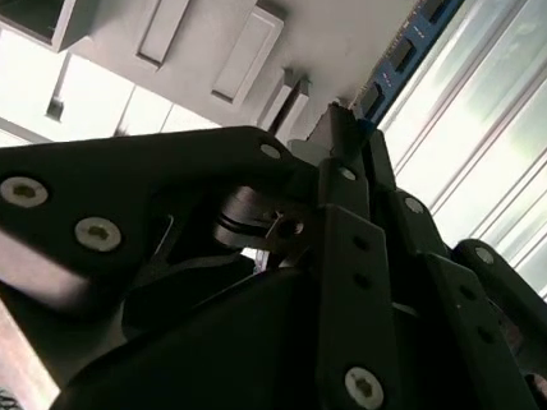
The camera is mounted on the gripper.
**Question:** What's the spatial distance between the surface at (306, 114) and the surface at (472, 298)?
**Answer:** 20.8cm

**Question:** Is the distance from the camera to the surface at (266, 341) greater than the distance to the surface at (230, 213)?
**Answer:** nope

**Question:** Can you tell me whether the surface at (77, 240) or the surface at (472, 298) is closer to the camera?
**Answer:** the surface at (77, 240)

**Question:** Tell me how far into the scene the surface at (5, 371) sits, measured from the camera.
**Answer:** 7.8cm

